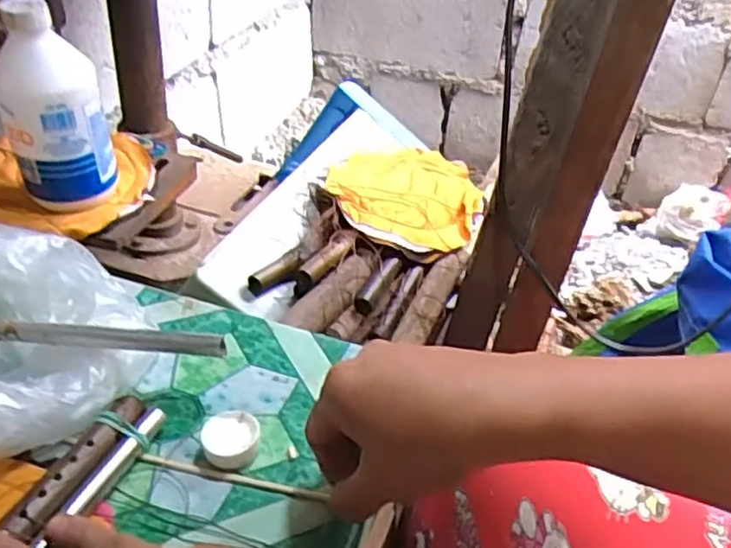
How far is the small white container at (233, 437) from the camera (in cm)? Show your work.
Endpoints: (199, 440), (259, 440)
Physical size ≈ 3.3 cm
Size in pixels = 259 − 199 = 60 px
Focal length ≈ 690 px
Distance from the camera = focal length × physical size ÷ size in pixels = 690 × 3.3 ÷ 60 = 38.0 cm
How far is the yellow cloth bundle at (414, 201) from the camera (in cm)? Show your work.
Endpoints: (327, 191), (482, 193)
Physical size ≈ 16.1 cm
Size in pixels = √((482 − 327)² + (193 − 191)²) = 155 px
Distance from the camera = focal length × physical size ÷ size in pixels = 690 × 16.1 ÷ 155 = 71.7 cm
